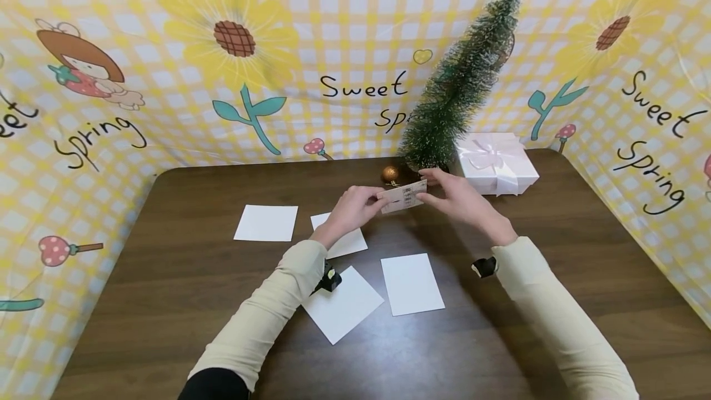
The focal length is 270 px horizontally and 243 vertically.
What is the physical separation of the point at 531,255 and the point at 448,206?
0.14 metres

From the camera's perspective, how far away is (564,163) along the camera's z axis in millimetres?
691

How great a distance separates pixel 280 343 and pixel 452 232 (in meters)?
0.38

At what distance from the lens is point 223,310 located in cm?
44.9

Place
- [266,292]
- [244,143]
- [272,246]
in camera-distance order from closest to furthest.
[266,292], [272,246], [244,143]

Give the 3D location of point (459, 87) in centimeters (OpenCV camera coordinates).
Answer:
(14.7, -19.9, 43.0)

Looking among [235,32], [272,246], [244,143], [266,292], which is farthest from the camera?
[244,143]

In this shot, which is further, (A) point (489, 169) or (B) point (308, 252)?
(A) point (489, 169)

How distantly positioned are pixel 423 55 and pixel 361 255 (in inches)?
15.75

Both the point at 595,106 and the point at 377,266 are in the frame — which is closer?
the point at 377,266

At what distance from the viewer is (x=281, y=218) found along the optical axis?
1.805ft

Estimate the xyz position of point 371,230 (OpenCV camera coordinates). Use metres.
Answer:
(0.010, 0.067, 0.551)

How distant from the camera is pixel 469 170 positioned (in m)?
0.56

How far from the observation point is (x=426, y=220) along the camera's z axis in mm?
569

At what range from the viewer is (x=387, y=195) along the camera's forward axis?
0.48 m

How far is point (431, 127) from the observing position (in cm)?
47.4

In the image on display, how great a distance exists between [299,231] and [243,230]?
107mm

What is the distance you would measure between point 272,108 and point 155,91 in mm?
182

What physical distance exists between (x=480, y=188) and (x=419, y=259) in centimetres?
22.5

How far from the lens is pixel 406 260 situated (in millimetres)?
506

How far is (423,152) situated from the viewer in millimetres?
533

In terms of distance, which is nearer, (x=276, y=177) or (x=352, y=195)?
(x=352, y=195)

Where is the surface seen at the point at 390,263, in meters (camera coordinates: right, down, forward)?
(0.044, 0.130, 0.500)
